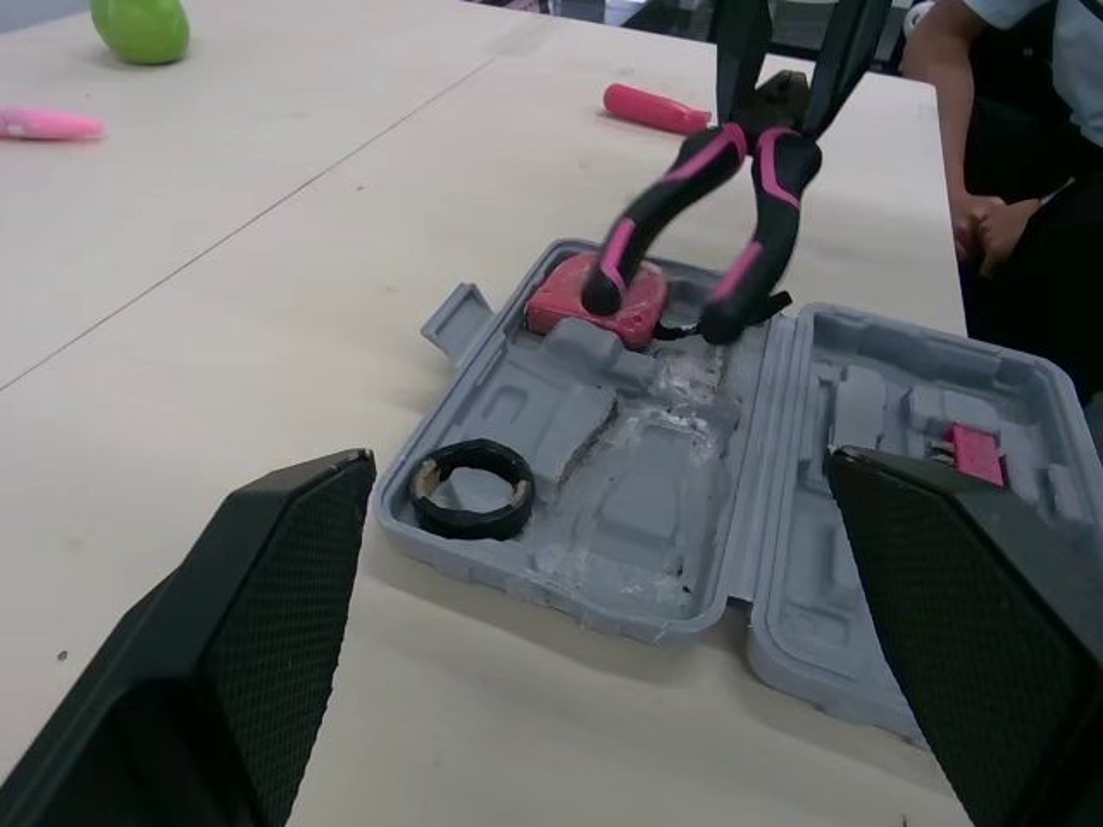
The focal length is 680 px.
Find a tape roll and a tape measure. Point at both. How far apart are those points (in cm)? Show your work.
Tape roll: at (467, 521), depth ≈ 22.3 cm
Tape measure: at (636, 312), depth ≈ 30.7 cm
Gap across the image ≈ 10.4 cm
Depth gap = 30.7 - 22.3 = 8.4 cm
Straight-line distance = √(gap across the image² + depth gap²) = √(10.4² + 8.4²) = 13.4 cm
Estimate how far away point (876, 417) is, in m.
0.27
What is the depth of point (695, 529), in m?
0.24
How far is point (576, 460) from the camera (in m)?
0.26
